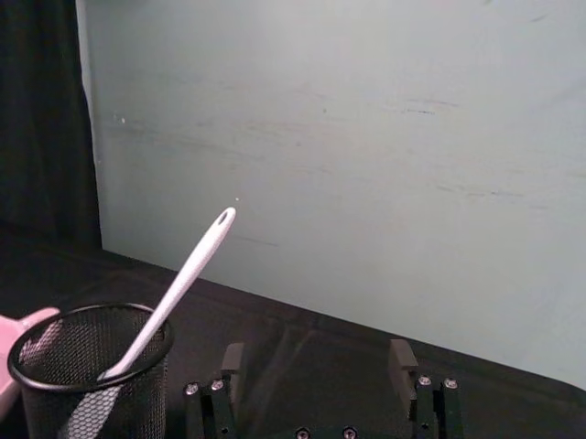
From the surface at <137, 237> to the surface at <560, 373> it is 97.2 cm.
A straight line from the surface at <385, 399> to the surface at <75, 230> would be 87.4 cm long.
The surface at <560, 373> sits 66.8 cm from the camera.
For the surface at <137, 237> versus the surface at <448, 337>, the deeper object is the surface at <137, 237>.
